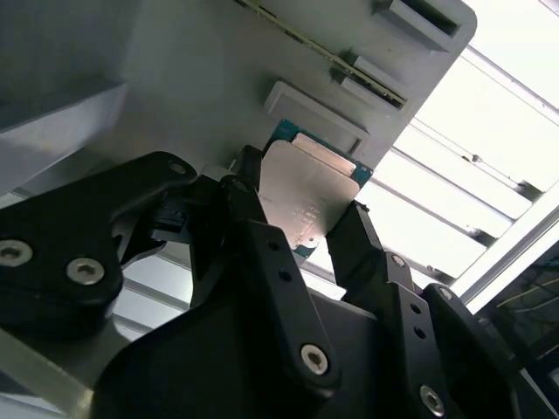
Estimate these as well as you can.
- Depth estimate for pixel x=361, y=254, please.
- 12.8 cm.
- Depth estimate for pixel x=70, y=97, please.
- 14.4 cm.
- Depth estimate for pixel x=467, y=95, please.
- 19.0 cm.
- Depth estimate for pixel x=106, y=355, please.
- 5.9 cm.
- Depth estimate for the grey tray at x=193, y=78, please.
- 18.0 cm.
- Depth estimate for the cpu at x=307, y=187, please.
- 14.2 cm.
